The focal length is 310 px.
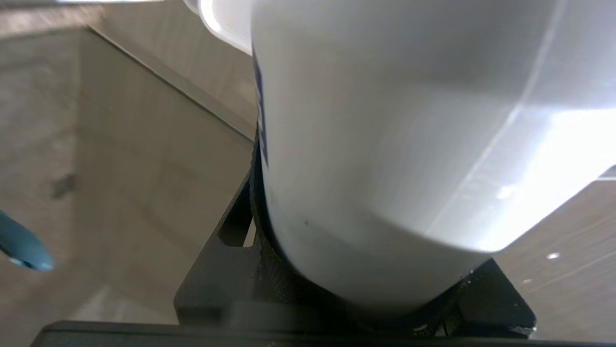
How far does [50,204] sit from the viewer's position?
2.356 ft

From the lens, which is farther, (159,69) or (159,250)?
(159,250)

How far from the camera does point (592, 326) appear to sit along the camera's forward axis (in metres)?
0.575

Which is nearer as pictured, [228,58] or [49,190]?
[228,58]

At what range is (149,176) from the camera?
66.8 cm

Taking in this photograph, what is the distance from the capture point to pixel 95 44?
0.553m

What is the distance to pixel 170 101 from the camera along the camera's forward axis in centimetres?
57.4

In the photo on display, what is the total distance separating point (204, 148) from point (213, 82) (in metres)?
0.133

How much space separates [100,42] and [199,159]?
26.8 cm

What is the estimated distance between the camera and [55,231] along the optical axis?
0.770 metres

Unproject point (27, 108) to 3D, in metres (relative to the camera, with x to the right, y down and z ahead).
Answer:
(-0.507, -0.116, 0.552)

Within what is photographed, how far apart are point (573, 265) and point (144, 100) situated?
826 mm

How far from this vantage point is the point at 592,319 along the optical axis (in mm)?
569

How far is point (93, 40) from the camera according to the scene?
0.552m

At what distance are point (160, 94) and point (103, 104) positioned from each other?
0.137 meters

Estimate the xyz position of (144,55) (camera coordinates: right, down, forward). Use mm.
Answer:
(-292, -208, 544)
